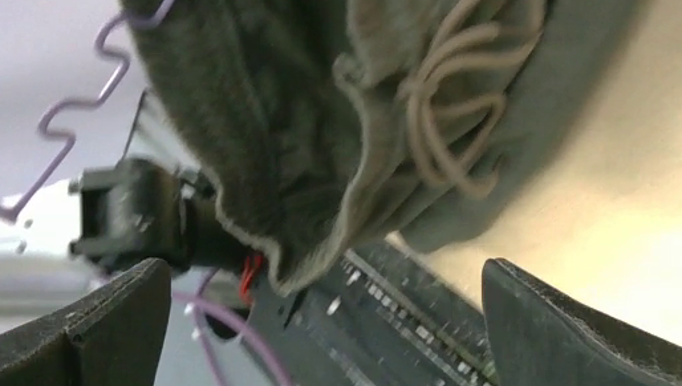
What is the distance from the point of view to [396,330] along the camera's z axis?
15.53 inches

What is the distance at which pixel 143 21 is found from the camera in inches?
9.07

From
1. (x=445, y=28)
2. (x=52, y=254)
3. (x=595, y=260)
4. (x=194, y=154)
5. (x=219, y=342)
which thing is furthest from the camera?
(x=219, y=342)

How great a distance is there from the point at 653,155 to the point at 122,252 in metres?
0.339

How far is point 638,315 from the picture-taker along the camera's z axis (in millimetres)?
287

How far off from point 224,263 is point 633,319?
31.6cm

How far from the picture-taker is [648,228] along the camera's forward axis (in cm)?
28.9

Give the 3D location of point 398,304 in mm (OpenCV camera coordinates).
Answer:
(39, 77, 397)

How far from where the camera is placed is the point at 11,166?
26.36 inches

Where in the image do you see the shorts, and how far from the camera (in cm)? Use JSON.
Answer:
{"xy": [397, 44], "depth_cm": 22.4}

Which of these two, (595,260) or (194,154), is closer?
(194,154)

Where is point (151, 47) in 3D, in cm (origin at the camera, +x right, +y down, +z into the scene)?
(-7.8, -6.0, 23.9)

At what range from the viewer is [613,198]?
303 millimetres

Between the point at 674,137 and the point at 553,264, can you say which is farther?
the point at 553,264

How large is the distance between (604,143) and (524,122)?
0.176 ft

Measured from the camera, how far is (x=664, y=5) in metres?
0.296

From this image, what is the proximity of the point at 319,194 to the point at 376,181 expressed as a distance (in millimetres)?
50

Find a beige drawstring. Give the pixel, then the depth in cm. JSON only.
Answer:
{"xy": [423, 116], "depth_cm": 24.8}

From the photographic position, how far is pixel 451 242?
363 millimetres
